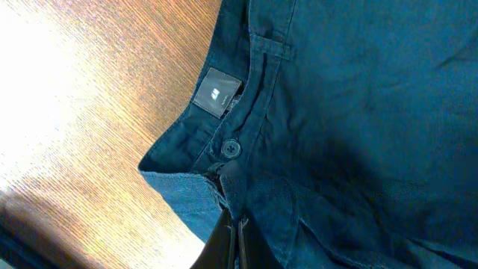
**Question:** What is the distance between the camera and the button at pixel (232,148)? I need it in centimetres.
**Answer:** ~22.6 cm

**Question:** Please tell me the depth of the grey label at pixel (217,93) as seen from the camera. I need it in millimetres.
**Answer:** ~221 mm

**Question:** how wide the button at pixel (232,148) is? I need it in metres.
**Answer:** ~0.018 m

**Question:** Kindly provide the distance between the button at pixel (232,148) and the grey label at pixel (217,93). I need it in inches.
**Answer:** ~2.1 in

